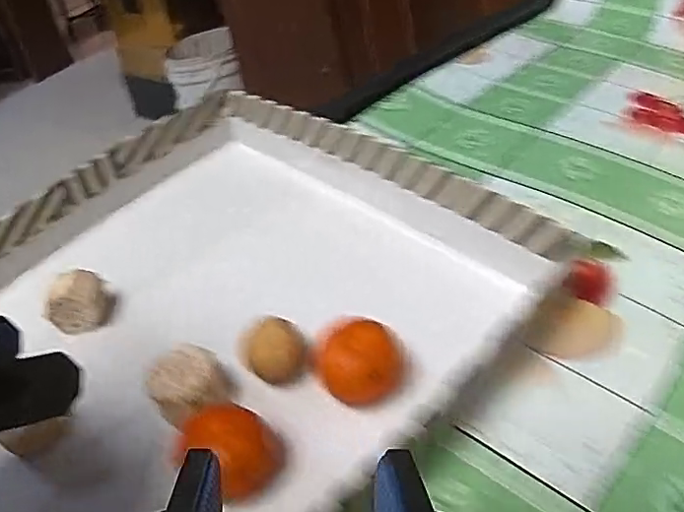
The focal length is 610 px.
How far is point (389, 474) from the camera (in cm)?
11.1
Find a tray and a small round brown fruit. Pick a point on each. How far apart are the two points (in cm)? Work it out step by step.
Tray: at (241, 209), depth ≈ 31.4 cm
Small round brown fruit: at (274, 352), depth ≈ 22.3 cm
Difference across the image ≈ 7.2 cm
Depth difference = 31.4 − 22.3 = 9.1 cm
Straight-line distance = √(difference across the image² + depth difference²) = √(7.2² + 9.1²) = 11.6 cm
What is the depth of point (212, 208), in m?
0.320
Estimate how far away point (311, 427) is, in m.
0.218
